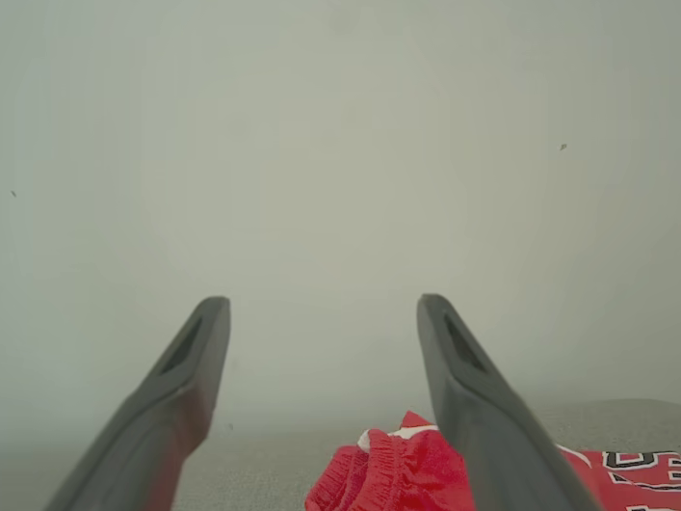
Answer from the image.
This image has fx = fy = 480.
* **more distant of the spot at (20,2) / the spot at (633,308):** The spot at (633,308).
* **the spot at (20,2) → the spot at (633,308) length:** 65.8cm.
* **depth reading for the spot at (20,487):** 32.8cm.
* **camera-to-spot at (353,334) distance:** 53.0cm.
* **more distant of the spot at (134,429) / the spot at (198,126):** The spot at (198,126).
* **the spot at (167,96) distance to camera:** 42.9cm.
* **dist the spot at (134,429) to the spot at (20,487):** 35.1cm.
